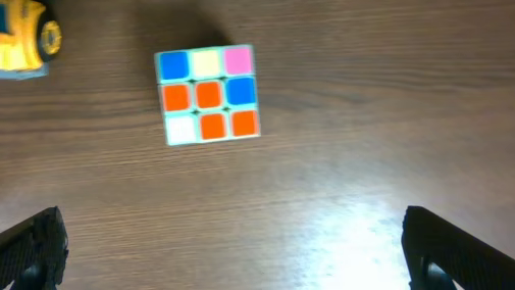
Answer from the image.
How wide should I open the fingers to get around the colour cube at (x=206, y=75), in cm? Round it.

6

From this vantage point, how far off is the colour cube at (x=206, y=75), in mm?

196

